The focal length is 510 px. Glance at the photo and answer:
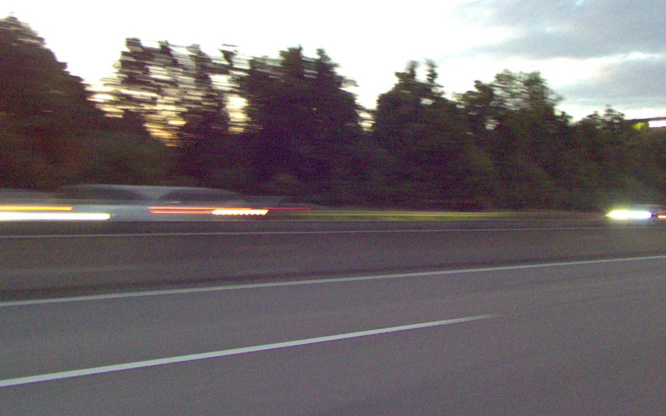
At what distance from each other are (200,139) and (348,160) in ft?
42.2

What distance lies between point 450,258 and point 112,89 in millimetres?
31454

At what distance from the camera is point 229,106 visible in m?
41.2

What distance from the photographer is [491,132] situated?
60953mm

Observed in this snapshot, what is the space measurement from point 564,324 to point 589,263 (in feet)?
25.8

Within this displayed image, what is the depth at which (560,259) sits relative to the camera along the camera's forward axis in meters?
14.0

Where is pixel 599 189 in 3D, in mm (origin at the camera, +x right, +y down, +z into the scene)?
(31663, -2037, 60484)

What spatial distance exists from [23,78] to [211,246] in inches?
1062

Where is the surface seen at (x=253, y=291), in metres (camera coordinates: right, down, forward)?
(-1.31, 1.31, 8.28)

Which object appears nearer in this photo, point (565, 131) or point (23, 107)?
point (23, 107)

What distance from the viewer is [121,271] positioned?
27.4 ft

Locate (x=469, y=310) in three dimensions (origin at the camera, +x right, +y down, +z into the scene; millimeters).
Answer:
(1897, 1368, 7113)

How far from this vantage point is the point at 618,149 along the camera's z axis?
66272 mm

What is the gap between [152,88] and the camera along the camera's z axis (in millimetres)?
36956

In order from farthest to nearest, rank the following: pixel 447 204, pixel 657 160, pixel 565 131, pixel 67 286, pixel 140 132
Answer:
1. pixel 657 160
2. pixel 565 131
3. pixel 447 204
4. pixel 140 132
5. pixel 67 286

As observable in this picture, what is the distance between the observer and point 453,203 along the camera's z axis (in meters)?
46.2

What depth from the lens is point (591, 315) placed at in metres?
6.91

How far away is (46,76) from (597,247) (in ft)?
103

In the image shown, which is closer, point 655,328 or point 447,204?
point 655,328

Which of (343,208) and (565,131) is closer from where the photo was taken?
(343,208)

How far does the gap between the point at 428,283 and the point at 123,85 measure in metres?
33.3

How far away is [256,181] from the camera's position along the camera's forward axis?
40.2 meters

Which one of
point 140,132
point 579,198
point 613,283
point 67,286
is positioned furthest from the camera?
point 579,198
